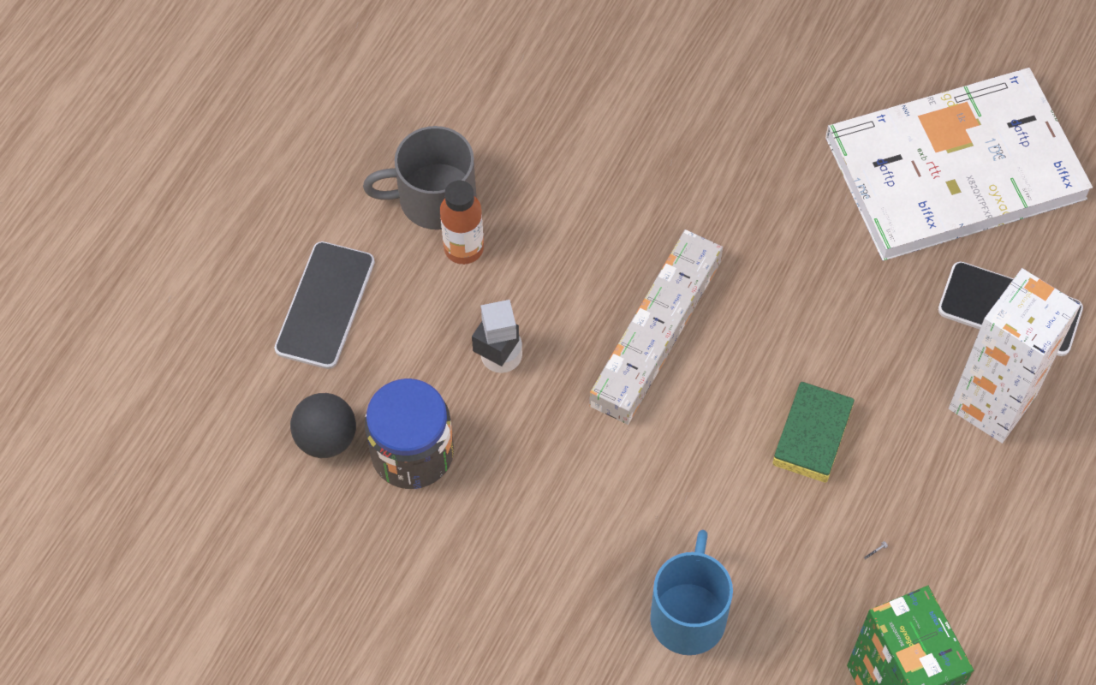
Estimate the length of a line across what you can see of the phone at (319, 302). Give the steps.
True size ≈ 6.7 cm
Edge pixels: (296, 294), (353, 315)
Size in pixels = sqrt((353 - 296)^2 + (315 - 294)^2) = 61 px
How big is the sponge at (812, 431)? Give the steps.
True size ≈ 9.4 cm
Edge pixels: (799, 473), (827, 390)
Size in pixels = sqrt((827 - 799)^2 + (473 - 390)^2) = 88 px
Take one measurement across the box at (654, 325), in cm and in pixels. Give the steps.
True size ≈ 5.0 cm
Edge pixels: (635, 314), (676, 338)
Size in pixels = sqrt((676 - 635)^2 + (338 - 314)^2) = 48 px
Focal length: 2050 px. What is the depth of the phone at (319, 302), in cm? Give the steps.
Depth = focal length * true size / size in pixels = 2050 * 6.7 / 61 = 225.2 cm
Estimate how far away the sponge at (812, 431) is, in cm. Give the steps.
Depth = focal length * true size / size in pixels = 2050 * 9.4 / 88 = 219.0 cm
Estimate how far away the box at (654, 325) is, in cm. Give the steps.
Depth = focal length * true size / size in pixels = 2050 * 5.0 / 48 = 213.5 cm
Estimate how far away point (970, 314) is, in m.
2.16
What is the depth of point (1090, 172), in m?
2.25
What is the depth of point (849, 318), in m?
2.17
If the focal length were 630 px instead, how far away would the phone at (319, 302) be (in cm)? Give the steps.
Depth = focal length * true size / size in pixels = 630 * 6.7 / 61 = 69.2 cm
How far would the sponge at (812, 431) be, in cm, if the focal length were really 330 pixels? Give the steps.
Depth = focal length * true size / size in pixels = 330 * 9.4 / 88 = 35.2 cm
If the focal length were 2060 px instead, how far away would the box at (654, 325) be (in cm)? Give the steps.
Depth = focal length * true size / size in pixels = 2060 * 5.0 / 48 = 214.6 cm
